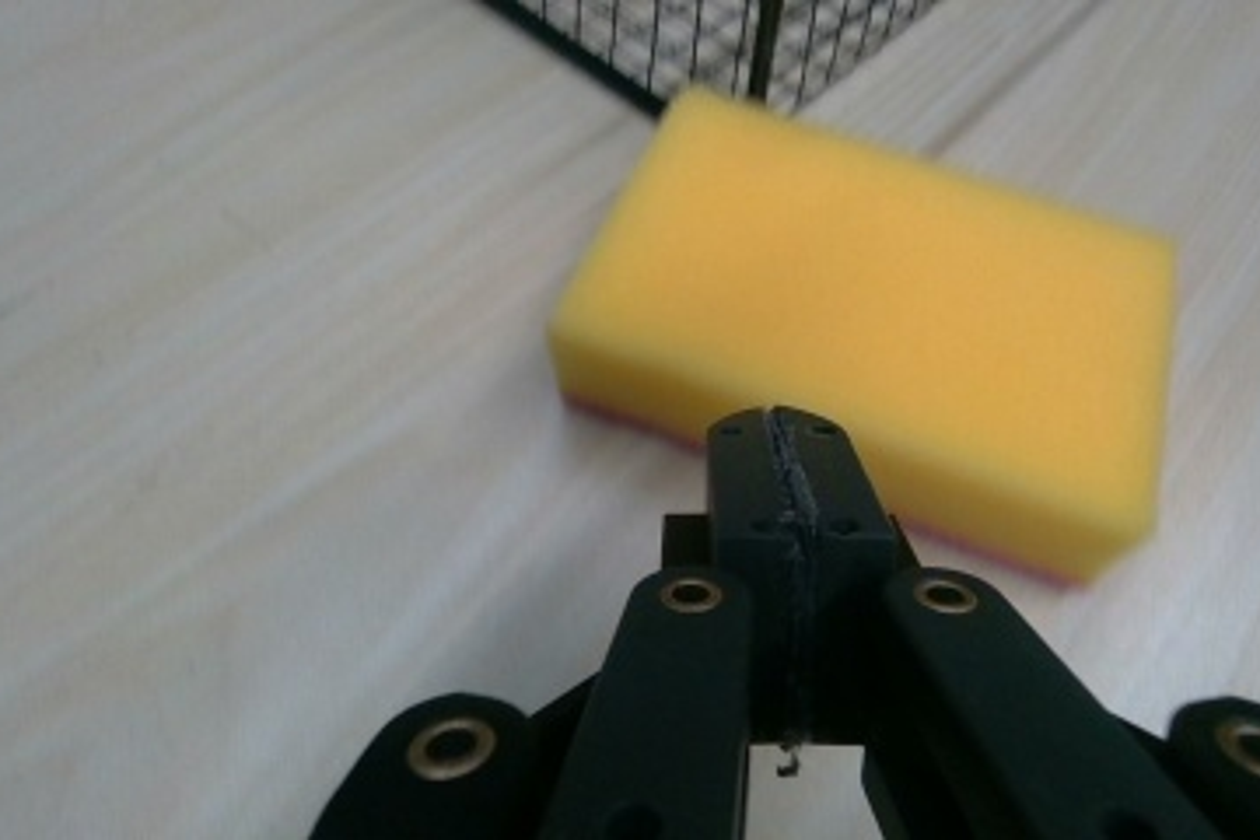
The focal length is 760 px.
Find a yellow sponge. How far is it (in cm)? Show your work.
Location: (820, 274)
Opposite edges: (598, 236), (1159, 423)
Size in the image = √((1159 − 598)² + (423 − 236)²) = 591 px
Actual size ≈ 10.7 cm
Distance from the camera = focal length × actual size / size in the image = 760 × 10.7 / 591 = 13.8 cm
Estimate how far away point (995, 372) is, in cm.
13.5
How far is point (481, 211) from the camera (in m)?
0.184
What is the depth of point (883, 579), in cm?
7.8
